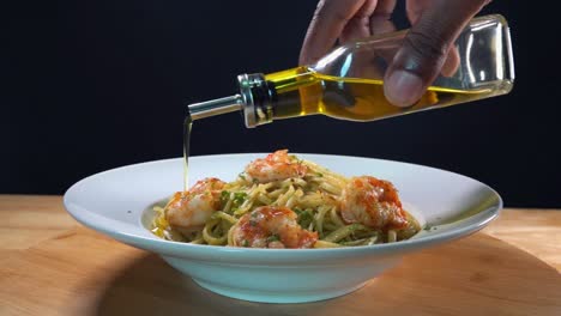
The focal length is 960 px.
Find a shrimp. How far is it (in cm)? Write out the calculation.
Location: (271, 230)
Edges: (231, 228), (317, 232)
Apparent size = √((317 − 231)² + (232 − 228)²) = 86 px
True size ≈ 5.3 cm
Depth = focal length × true size / apparent size = 960 × 5.3 / 86 = 59.2 cm
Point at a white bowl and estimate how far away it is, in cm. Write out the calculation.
Location: (279, 268)
Edges: (67, 207), (484, 225)
Apparent size = √((484 − 67)² + (225 − 207)²) = 417 px
True size ≈ 25.6 cm
Depth = focal length × true size / apparent size = 960 × 25.6 / 417 = 58.9 cm
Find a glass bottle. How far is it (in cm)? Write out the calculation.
Location: (363, 79)
Edges: (191, 110), (512, 58)
Apparent size = √((512 − 191)² + (110 − 58)²) = 325 px
True size ≈ 21.4 cm
Depth = focal length × true size / apparent size = 960 × 21.4 / 325 = 63.2 cm
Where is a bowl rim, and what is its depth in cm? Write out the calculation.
Location: (272, 253)
Edges: (67, 210), (495, 217)
Apparent size = √((495 − 67)² + (217 − 210)²) = 428 px
True size ≈ 23.3 cm
Depth = focal length × true size / apparent size = 960 × 23.3 / 428 = 52.3 cm
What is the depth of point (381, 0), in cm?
82.8
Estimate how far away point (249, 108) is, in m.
0.614
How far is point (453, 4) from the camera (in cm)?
56.7
